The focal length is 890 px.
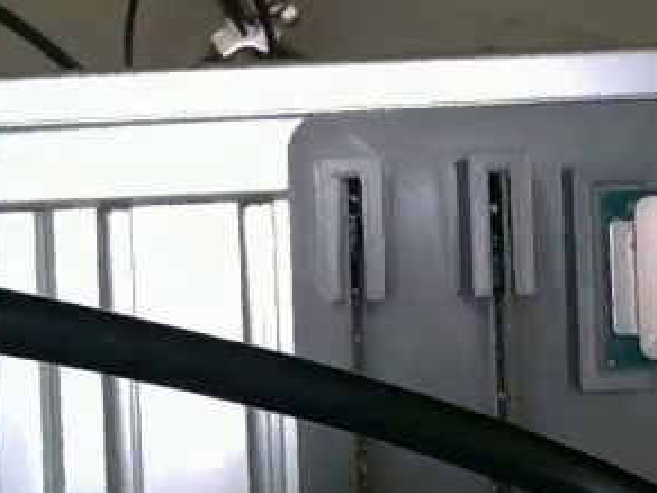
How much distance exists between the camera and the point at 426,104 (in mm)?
243

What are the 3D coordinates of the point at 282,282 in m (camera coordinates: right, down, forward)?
(-0.013, 0.010, 0.249)

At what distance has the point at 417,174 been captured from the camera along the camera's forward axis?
9.35 inches

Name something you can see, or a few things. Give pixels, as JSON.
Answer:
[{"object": "thick black cable", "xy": [289, 381]}]

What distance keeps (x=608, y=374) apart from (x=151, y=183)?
132 mm

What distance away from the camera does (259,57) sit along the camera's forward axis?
0.716m

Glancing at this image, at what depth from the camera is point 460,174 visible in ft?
0.753

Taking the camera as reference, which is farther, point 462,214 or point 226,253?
point 226,253

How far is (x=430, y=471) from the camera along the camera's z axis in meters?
0.235

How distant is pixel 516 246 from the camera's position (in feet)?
0.702

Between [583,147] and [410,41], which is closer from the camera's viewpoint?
[583,147]

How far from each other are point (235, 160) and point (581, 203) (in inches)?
3.70

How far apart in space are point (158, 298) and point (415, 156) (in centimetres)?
8.1

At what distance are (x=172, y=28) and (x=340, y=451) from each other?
3.074 feet

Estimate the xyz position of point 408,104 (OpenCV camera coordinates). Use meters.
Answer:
(0.022, -0.039, 0.243)

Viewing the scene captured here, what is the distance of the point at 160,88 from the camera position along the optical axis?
9.73 inches

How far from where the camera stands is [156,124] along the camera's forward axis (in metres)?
0.249

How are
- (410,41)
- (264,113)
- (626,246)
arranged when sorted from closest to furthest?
(626,246) → (264,113) → (410,41)
